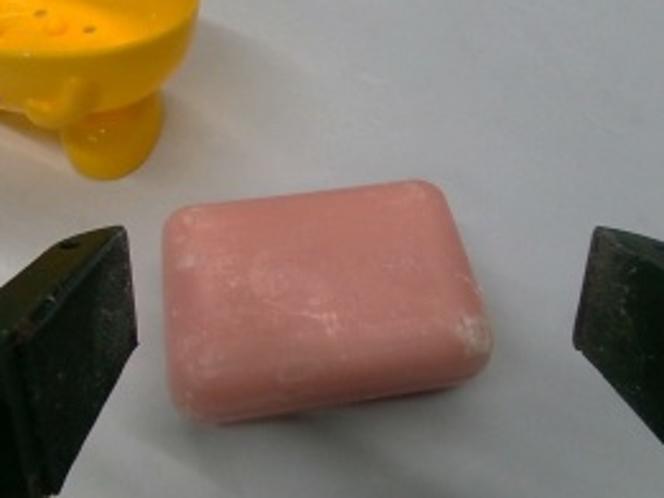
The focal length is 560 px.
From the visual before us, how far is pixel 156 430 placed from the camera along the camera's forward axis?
142 millimetres

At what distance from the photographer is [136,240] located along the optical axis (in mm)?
169

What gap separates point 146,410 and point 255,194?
74mm

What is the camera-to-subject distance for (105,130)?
0.562 ft

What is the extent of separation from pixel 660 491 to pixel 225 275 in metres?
0.12

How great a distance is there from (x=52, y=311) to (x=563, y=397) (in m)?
0.13

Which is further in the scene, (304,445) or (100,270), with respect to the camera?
(304,445)

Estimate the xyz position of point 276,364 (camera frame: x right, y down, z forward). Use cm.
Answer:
(-1.3, 2.6, 12.4)

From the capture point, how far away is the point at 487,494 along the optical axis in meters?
0.14

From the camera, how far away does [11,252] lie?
6.46 inches

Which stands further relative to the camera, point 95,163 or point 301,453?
point 95,163

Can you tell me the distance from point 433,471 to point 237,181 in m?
0.10

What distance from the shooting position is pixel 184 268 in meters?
0.13

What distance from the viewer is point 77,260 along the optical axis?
8.0 cm

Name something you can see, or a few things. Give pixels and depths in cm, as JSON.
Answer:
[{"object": "yellow soap dish", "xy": [11, 26], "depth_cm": 17.6}, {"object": "white table", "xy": [596, 85], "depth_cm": 21.5}, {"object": "pink soap bar", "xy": [324, 301], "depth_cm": 13.1}]

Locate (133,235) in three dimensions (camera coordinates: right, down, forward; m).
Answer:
(-0.062, -0.004, 0.170)

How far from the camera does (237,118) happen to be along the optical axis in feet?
0.64

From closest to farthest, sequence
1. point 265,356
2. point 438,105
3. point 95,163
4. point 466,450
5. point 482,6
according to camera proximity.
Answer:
point 265,356, point 466,450, point 95,163, point 438,105, point 482,6
